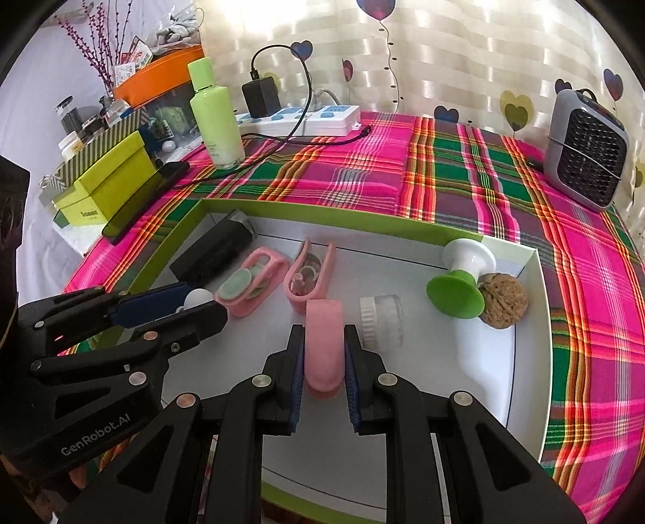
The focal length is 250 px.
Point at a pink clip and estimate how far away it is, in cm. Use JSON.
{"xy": [321, 275], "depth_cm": 13.8}
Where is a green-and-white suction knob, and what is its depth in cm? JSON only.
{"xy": [455, 295], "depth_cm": 11.0}
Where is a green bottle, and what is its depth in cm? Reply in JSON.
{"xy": [211, 104], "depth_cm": 21.9}
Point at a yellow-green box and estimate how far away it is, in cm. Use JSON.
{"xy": [119, 161], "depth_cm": 28.0}
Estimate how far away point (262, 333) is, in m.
0.139
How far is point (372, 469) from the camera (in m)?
0.086
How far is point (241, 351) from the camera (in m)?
0.134
